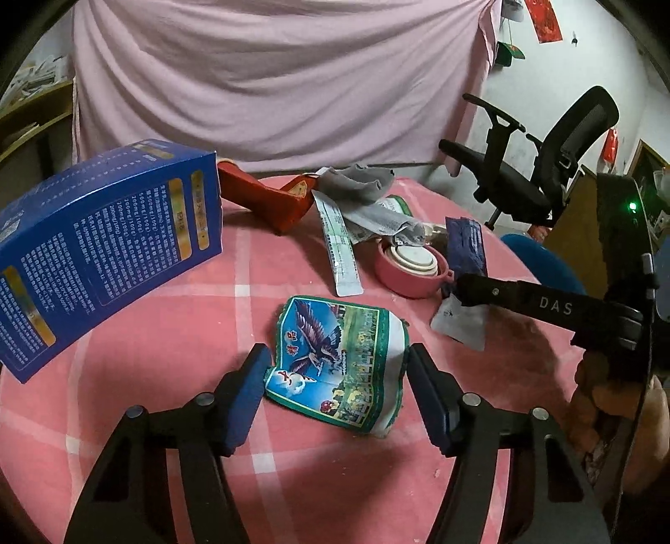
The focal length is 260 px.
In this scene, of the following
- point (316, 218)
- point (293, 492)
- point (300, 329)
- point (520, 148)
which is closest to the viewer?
point (293, 492)

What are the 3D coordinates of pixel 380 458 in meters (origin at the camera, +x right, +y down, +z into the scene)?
(0.021, 0.083, 0.099)

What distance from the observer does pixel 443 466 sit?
9.6 centimetres

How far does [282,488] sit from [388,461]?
50 mm

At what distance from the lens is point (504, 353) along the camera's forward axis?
0.152 meters

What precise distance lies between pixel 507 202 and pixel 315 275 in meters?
0.788

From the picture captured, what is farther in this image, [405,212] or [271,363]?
[405,212]

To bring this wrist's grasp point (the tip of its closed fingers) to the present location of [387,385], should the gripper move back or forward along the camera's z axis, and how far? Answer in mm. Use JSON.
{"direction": "back", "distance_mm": 21}

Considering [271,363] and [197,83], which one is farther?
[197,83]

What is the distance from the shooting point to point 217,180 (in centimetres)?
14.3

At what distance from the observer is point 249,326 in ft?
0.448

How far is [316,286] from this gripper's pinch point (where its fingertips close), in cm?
5.2

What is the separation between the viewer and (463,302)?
17.2 cm

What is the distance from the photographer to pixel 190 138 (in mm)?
726

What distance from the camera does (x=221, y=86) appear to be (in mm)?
642

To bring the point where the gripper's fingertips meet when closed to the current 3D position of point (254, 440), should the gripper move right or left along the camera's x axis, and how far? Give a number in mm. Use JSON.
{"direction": "left", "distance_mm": 36}

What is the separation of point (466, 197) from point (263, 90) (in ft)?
4.084

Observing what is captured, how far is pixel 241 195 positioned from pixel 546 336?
11.43 inches

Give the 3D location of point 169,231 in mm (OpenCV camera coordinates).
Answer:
(-101, -31, 130)

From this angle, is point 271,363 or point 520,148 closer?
point 271,363

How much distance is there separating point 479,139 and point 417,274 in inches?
54.11

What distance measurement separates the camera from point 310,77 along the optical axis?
0.715 meters

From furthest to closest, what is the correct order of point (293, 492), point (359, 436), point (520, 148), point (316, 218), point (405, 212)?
point (520, 148)
point (405, 212)
point (316, 218)
point (359, 436)
point (293, 492)

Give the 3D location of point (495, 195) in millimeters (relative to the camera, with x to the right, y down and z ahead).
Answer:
(519, -285, 686)

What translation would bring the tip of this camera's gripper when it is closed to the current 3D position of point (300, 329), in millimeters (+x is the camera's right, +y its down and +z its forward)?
(-17, -11, -4)

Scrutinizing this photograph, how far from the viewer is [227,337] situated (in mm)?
128

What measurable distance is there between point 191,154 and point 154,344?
0.115 meters
